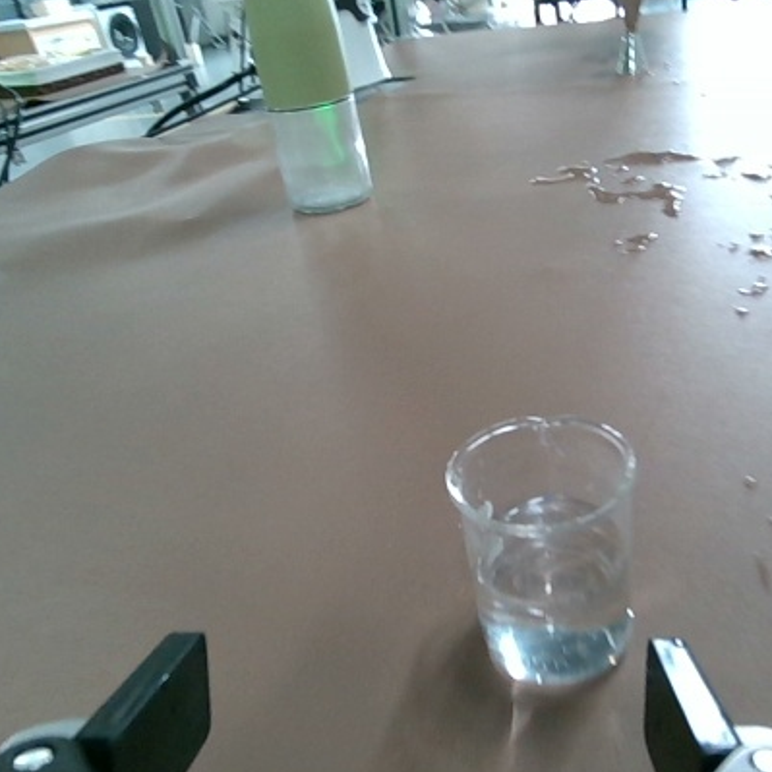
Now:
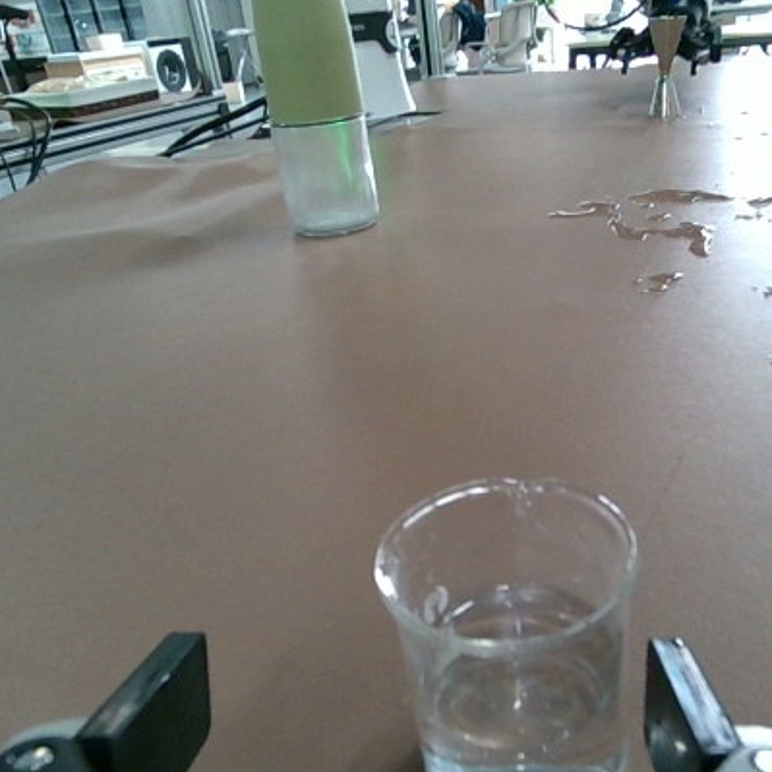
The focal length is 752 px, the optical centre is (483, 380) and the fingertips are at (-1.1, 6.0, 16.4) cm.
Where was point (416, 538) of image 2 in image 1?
[471, 464]
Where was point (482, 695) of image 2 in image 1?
[526, 571]
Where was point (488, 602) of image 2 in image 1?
[523, 511]
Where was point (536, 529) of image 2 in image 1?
[557, 454]
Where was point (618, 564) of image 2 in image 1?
[619, 473]
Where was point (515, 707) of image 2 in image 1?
[548, 582]
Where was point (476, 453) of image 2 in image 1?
[485, 408]
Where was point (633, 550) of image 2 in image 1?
[631, 463]
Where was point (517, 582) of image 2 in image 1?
[544, 495]
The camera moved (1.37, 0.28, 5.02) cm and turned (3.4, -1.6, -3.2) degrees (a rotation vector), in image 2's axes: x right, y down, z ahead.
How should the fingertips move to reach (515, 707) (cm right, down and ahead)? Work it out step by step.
In image 1: (548, 582)
Lens distortion: small
With the camera's turn undone = (548, 582) rotated by (-3.4, 1.6, 3.2) degrees = (558, 635)
Disparity in y = 635 - 707 = -72 px
Pixels from centre = 635 - 380 = 255 px
Depth = (focal length × move down - pixels from centre × move ahead) / disparity = (752 × 0.28 - 255 × 5.02) / (-72) = (210.56 - 1280.1) / (-72) = -1069.54 / (-72) = 14.9 cm
Right of the camera = (x - centre x) × depth / focal length = (515 - 483) × 14.9 / 752 = 0.6 cm
Down from the camera = (y - centre y) × depth / focal length = (707 - 380) × 14.9 / 752 = 6.5 cm
Offset = (right, down, depth) - fingertips = (0.6, 6.5, 14.9) - (-1.1, 6.0, 16.4) = (1.7, 0.5, -1.5) cm
Between the fingers? yes
